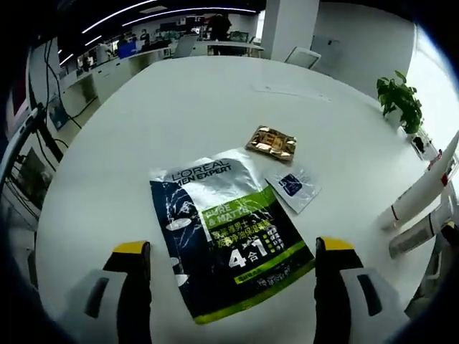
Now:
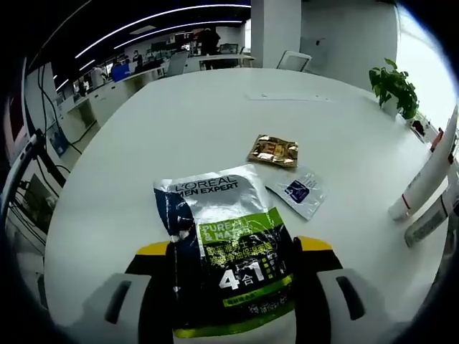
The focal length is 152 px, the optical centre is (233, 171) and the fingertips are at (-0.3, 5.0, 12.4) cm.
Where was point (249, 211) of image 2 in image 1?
[246, 192]
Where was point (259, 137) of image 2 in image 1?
[259, 128]
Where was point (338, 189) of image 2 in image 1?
[331, 188]
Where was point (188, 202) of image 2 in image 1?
[186, 190]
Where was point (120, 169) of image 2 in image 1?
[118, 149]
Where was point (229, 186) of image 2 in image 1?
[223, 169]
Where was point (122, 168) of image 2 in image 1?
[121, 149]
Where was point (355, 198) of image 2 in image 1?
[346, 200]
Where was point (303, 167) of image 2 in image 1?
[299, 163]
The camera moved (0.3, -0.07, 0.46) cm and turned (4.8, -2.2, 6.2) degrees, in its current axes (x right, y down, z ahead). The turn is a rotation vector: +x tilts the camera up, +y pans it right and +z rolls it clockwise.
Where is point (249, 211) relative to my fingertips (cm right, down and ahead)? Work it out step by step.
Same point in image 1: (246, 192)
Lens distortion: small
Without the rotation = (246, 192) rotated by (-4.8, 2.2, -6.2) degrees = (255, 203)
Shift in y = 203 - 211 = -8 px, too small to triangulate
Depth ~ 13.6 cm
Right of the camera = (x - centre x) * depth / focal length = (249 - 233) * 13.6 / 152 = 1.4 cm
Down from the camera = (y - centre y) * depth / focal length = (211 - 171) * 13.6 / 152 = 3.6 cm
Offset = (right, down, depth) - fingertips = (1.4, 3.6, 13.6) - (-0.3, 5.0, 12.4) = (1.7, -1.4, 1.2) cm
Between the fingers? maybe
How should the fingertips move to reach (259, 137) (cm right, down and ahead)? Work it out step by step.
Same point in image 1: (259, 128)
Lens distortion: small
Without the rotation = (259, 128) rotated by (-4.8, 2.2, -6.2) degrees = (260, 138)
Shift in x = 260 - 259 = 1 px, too small to triangulate
Depth ~ 22.5 cm
Right of the camera ~ 4.1 cm
Down from the camera ~ -5.1 cm
Offset = (right, down, depth) - fingertips = (4.1, -5.1, 22.5) - (-0.3, 5.0, 12.4) = (4.4, -10.1, 10.1) cm
Between the fingers? no
